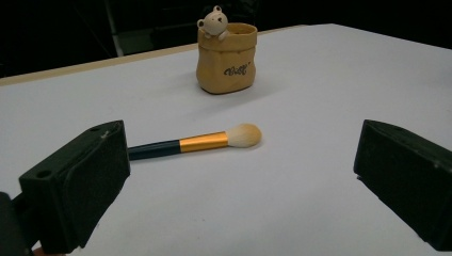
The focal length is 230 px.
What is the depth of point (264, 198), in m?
0.18
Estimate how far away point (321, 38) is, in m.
0.53
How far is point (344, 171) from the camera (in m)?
0.20
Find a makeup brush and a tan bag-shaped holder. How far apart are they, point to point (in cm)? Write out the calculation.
Makeup brush: pixel (242, 136), depth ~ 22.4 cm
Tan bag-shaped holder: pixel (226, 67), depth ~ 29.3 cm
Gap in the image plane ~ 8.5 cm
Depth gap = 29.3 - 22.4 = 6.9 cm
Total distance = sqrt(gap in the image plane**2 + depth gap**2) = sqrt(8.5**2 + 6.9**2) = 10.9 cm
